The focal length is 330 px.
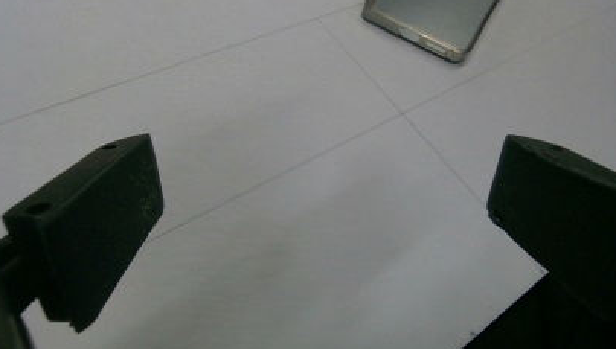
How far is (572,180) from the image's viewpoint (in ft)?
0.224

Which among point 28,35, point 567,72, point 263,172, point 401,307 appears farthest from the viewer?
point 567,72

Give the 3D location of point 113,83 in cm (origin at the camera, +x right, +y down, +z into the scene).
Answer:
(-10.8, -5.1, 18.2)

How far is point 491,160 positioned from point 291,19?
15.5 centimetres

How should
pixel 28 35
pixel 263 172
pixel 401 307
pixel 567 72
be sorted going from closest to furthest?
1. pixel 401 307
2. pixel 263 172
3. pixel 28 35
4. pixel 567 72

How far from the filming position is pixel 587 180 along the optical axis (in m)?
0.065

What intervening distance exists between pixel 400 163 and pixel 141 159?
0.443ft

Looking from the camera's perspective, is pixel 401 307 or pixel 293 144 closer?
pixel 401 307

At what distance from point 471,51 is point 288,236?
18.4cm

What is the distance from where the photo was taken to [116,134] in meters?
0.167

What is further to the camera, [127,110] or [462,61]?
[462,61]

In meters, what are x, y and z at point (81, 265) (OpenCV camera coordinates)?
(-0.042, 0.017, 0.061)

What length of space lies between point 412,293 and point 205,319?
9.0 cm

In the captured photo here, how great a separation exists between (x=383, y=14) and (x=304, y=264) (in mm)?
182

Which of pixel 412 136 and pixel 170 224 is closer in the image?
pixel 170 224

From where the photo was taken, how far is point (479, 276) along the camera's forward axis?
0.512ft

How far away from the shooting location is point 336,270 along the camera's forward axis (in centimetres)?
14.9

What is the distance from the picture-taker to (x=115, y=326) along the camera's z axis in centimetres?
12.7

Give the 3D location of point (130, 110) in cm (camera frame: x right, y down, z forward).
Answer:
(-9.5, -3.4, 17.5)

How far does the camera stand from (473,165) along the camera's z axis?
186 mm

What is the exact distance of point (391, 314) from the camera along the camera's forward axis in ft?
0.469

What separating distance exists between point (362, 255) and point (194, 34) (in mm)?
167

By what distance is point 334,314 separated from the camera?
14.0 cm
